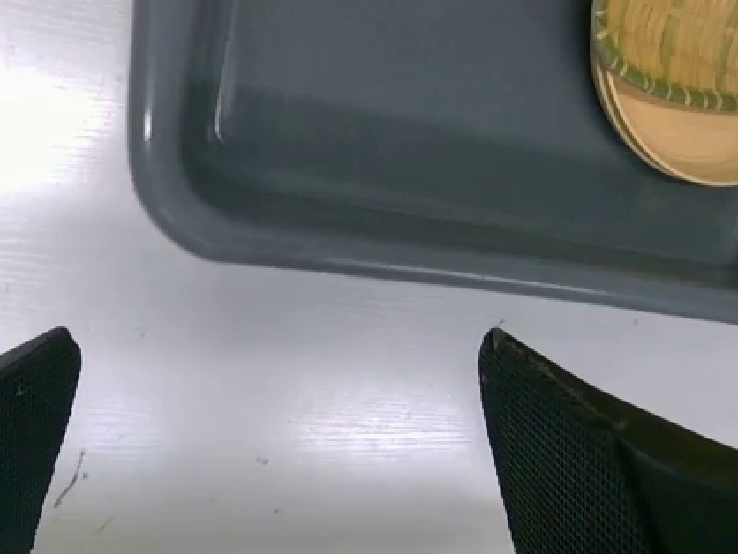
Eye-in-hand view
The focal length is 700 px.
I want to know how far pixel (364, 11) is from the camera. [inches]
17.4
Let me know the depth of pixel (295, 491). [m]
0.486
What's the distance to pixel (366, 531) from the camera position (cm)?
51.2
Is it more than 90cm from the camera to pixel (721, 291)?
no
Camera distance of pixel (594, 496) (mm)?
97
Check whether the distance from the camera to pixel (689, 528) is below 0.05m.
no
